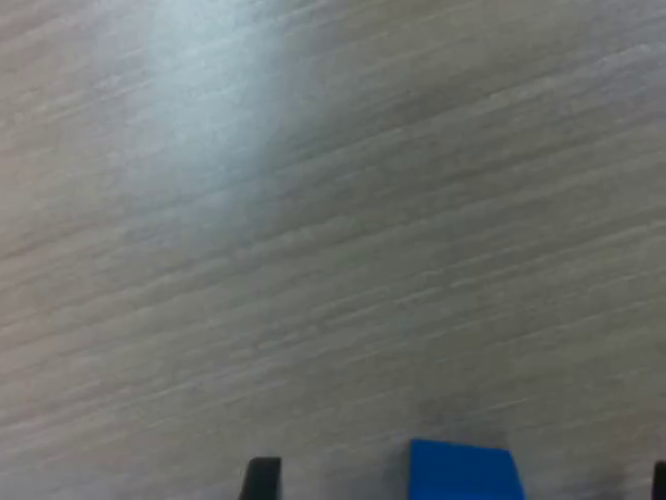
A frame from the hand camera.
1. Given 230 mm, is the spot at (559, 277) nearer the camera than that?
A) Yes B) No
A
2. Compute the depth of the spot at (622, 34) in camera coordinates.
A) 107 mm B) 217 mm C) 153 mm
C
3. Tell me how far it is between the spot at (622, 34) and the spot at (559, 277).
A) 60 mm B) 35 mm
A
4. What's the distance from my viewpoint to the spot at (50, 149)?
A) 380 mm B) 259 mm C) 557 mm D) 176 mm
D
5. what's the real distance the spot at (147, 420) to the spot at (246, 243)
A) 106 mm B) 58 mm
B
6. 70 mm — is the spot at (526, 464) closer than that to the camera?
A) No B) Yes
A
